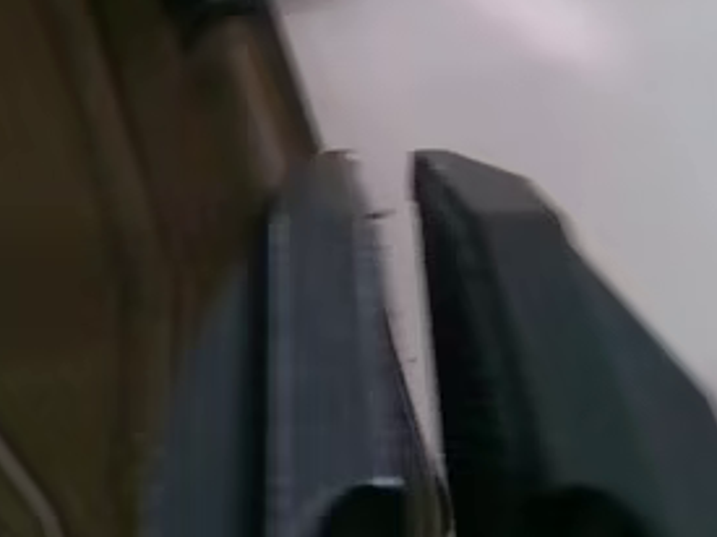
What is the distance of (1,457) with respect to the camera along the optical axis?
0.348 ft

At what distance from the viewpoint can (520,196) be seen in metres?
0.077

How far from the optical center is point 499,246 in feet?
0.229

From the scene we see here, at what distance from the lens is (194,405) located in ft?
0.203

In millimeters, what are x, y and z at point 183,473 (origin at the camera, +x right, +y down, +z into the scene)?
(-10, 11, 59)

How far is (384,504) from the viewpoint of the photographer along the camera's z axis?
5.7 cm

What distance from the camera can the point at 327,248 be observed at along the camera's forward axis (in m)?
0.071

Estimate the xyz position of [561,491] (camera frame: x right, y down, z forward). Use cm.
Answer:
(1.0, 1.2, 5.7)

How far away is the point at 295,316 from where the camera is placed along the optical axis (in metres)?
0.065

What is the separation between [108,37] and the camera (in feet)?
0.386

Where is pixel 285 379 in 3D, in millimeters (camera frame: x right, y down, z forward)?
(-4, 6, 61)

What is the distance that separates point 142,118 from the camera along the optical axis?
11.7 centimetres
